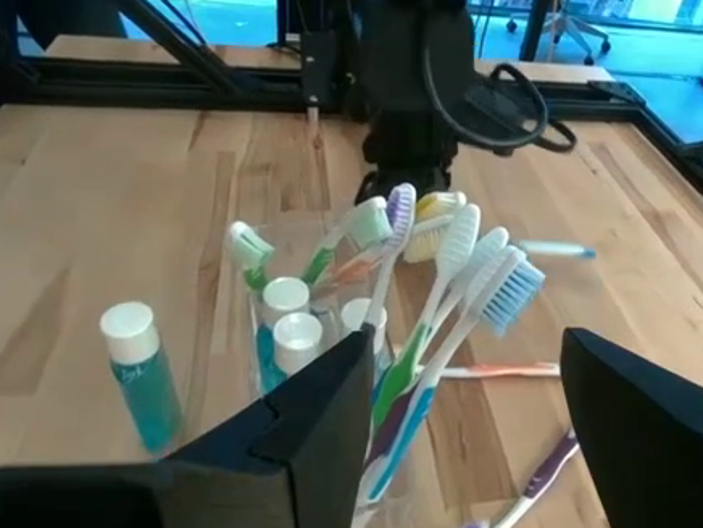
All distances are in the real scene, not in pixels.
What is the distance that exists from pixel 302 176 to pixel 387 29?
244 mm

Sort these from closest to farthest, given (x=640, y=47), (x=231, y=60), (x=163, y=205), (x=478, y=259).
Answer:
1. (x=478, y=259)
2. (x=163, y=205)
3. (x=231, y=60)
4. (x=640, y=47)

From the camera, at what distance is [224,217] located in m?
0.46

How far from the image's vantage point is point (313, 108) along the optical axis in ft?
1.90

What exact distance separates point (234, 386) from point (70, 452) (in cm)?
8.9

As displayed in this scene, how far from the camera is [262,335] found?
0.893 feet

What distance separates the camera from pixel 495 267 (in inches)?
7.51

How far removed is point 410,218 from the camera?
0.22 meters

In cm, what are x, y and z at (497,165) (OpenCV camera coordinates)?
(15.6, -10.5, 54.1)

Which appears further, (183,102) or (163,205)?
(183,102)

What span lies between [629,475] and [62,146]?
559mm

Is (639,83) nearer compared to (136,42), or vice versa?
(136,42)

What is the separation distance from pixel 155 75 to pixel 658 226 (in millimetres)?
555

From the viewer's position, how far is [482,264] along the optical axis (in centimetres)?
19.5

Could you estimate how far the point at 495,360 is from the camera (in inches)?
13.96

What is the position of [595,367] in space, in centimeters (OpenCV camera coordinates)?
(4.1, 1.7, 8.3)

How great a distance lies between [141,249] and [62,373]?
0.374 ft

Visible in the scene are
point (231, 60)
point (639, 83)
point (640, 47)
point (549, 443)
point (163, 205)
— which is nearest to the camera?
point (549, 443)

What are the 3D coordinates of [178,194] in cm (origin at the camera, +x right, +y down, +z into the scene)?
(-14.8, -6.0, 47.6)

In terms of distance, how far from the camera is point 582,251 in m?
0.44

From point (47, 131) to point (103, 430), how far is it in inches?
13.61

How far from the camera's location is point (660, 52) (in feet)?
10.45

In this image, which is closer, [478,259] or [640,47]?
[478,259]
